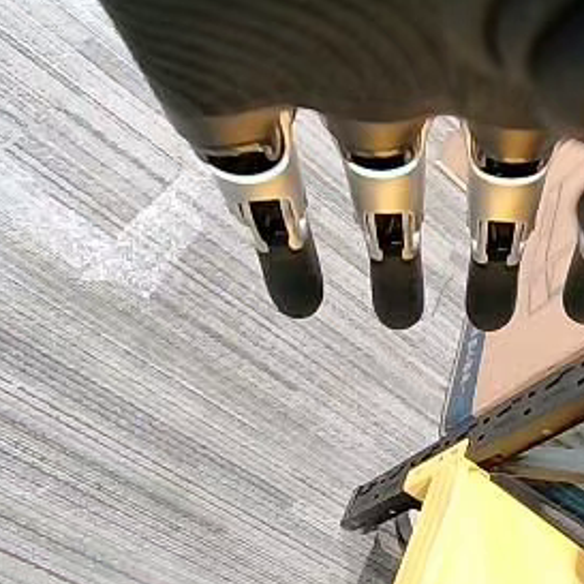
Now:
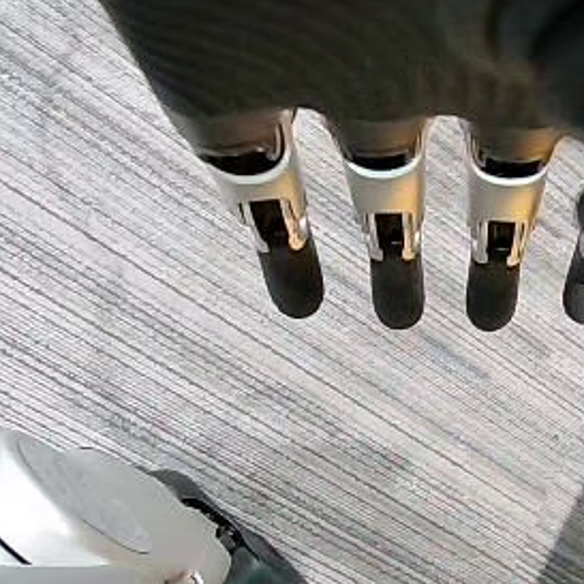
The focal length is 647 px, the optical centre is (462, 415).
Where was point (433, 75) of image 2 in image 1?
on the gripper
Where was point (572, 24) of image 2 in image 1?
on the gripper
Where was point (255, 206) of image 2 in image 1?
on the gripper
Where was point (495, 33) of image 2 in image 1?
on the gripper
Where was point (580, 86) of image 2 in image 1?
on the gripper
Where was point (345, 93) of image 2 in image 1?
on the gripper
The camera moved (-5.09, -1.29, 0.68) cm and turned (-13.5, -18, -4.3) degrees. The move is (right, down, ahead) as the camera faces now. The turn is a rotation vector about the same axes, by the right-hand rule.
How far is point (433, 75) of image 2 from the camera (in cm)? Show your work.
Match in image 1: it moves with the camera, so can't triangulate
Estimated depth ~ 7.4 cm
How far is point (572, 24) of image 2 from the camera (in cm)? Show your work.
Match in image 1: it moves with the camera, so can't triangulate
Estimated depth ~ 5.3 cm
